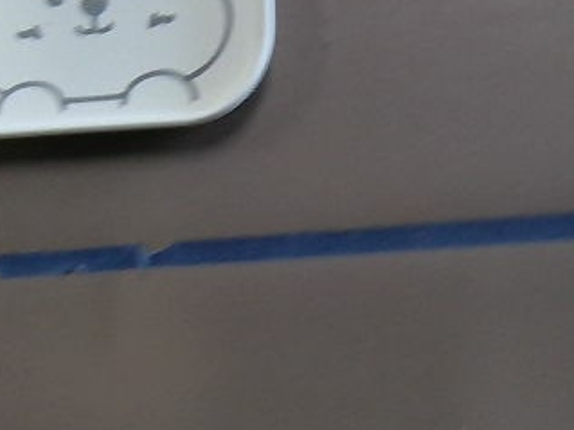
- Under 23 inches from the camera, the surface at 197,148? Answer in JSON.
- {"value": true}
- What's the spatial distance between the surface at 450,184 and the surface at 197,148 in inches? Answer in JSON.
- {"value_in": 3.7}
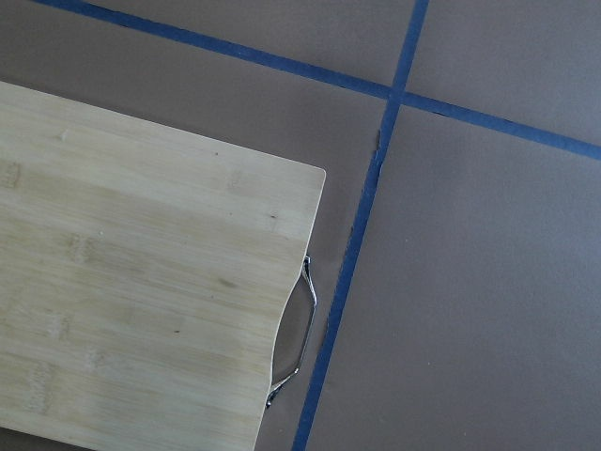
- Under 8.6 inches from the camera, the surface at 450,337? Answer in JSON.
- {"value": false}
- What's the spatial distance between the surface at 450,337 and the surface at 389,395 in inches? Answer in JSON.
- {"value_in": 2.5}
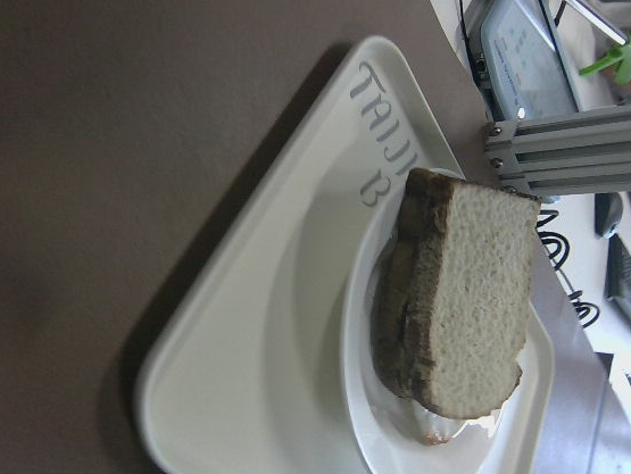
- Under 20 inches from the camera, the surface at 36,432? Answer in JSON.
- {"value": true}
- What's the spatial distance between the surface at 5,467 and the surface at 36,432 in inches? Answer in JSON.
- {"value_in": 0.5}
